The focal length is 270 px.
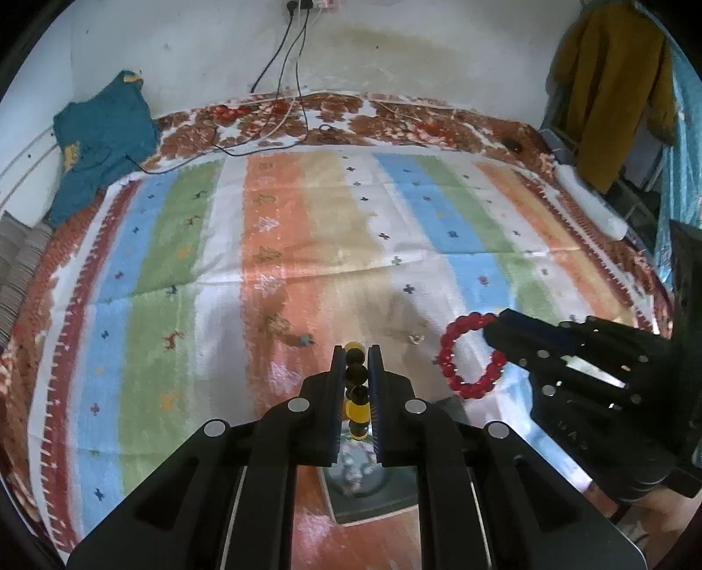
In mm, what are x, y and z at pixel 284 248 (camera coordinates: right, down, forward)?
(-109, -62, 401)

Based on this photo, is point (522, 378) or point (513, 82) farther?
point (513, 82)

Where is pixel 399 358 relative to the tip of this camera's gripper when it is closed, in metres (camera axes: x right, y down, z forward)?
(0.053, 0.049, 0.187)

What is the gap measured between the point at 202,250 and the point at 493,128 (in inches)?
44.73

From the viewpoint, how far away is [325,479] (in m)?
0.217

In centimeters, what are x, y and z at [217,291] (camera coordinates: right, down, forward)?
(-18.8, 0.4, 33.3)

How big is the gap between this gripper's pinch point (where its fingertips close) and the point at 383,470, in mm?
182

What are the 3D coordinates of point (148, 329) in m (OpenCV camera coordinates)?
(-0.278, 0.054, 0.280)

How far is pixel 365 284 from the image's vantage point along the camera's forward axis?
0.377m

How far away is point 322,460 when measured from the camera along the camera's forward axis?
6.5 cm

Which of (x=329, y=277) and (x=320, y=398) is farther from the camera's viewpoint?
(x=329, y=277)

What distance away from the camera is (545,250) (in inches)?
20.21

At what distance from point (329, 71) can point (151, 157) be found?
652 millimetres

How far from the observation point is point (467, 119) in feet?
2.848

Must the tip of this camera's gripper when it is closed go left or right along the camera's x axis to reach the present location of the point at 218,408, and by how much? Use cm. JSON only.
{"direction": "left", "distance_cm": 14.7}

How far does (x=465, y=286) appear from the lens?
15.70 inches

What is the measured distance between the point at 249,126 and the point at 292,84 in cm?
27.0

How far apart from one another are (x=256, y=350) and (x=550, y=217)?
0.821 metres

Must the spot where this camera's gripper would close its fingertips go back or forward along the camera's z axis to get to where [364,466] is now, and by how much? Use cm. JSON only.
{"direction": "forward", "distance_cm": 10.1}

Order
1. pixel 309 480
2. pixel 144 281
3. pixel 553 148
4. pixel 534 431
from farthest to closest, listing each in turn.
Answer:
pixel 553 148 > pixel 144 281 > pixel 534 431 > pixel 309 480

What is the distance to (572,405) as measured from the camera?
8.1cm

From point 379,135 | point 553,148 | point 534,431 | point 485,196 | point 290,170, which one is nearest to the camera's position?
point 534,431

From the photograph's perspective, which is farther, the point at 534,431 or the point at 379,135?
the point at 379,135

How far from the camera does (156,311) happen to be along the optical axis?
0.297 metres

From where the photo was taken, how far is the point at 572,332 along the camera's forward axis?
0.127 metres

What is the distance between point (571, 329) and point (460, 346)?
21.3cm

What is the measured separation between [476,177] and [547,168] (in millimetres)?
515
